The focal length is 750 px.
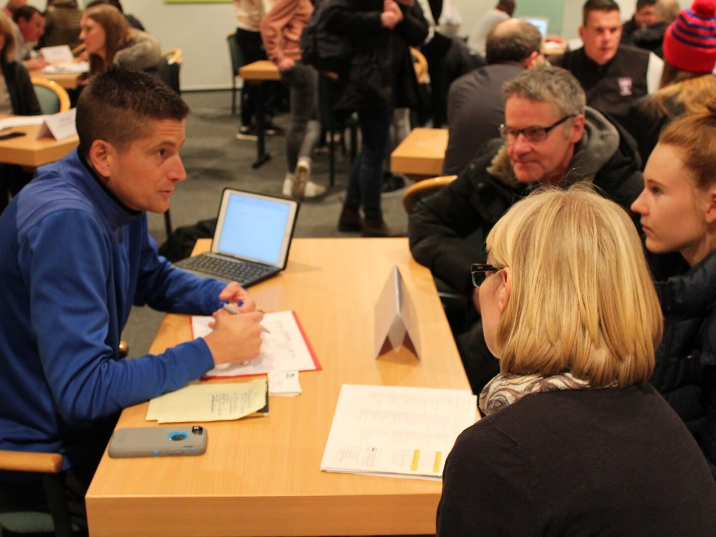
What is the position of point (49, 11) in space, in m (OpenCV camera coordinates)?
(-2.76, -2.30, 6.73)

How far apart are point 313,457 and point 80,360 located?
465 millimetres

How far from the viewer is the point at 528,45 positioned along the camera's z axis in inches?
133

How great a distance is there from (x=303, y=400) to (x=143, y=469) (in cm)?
35

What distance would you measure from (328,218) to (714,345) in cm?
344

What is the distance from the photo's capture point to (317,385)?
156 centimetres

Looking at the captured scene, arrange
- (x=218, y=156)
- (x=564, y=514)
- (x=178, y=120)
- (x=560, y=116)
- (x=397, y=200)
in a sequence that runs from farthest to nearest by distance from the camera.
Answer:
(x=218, y=156) → (x=397, y=200) → (x=560, y=116) → (x=178, y=120) → (x=564, y=514)

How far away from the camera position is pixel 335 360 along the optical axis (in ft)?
5.47

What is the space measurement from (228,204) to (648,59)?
9.76ft

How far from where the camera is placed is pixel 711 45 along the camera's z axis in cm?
306

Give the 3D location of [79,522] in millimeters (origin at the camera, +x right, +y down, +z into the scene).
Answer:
(-584, 531, 1578)

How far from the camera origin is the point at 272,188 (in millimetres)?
5393

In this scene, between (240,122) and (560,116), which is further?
(240,122)

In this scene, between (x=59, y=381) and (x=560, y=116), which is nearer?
(x=59, y=381)

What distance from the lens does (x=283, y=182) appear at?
18.1 feet

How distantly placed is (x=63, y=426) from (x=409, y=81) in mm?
3179

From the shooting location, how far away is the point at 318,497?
124 cm

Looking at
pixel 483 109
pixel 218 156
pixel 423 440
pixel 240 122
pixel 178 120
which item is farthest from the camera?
pixel 240 122

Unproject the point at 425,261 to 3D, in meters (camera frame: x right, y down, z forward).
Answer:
(0.20, -0.02, 2.22)

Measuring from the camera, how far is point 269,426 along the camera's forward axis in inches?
55.9

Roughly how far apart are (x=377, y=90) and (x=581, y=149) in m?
2.07

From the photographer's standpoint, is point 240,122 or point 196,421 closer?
point 196,421

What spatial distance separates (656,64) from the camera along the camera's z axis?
13.9 ft
